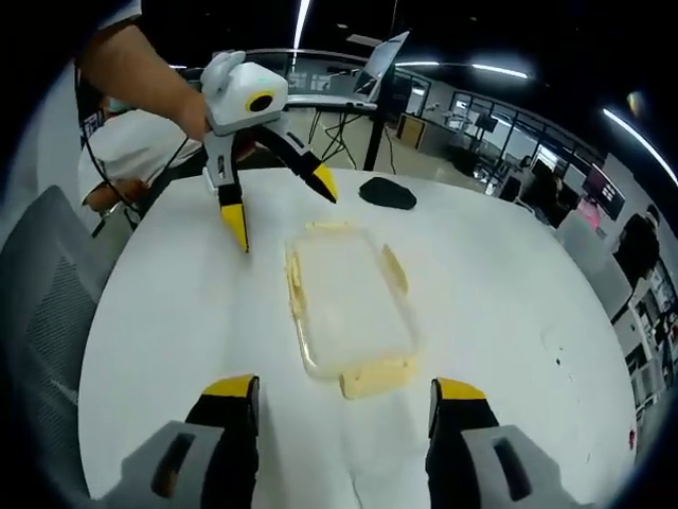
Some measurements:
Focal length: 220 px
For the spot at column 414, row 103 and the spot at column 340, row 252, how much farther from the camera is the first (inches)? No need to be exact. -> Looks like 134 inches.
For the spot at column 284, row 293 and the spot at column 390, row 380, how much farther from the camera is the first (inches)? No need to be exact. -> Looks like 2 inches.
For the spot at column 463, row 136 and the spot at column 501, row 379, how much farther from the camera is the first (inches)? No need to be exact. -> Looks like 126 inches.
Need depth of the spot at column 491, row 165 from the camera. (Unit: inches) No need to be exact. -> 128 inches, roughly.
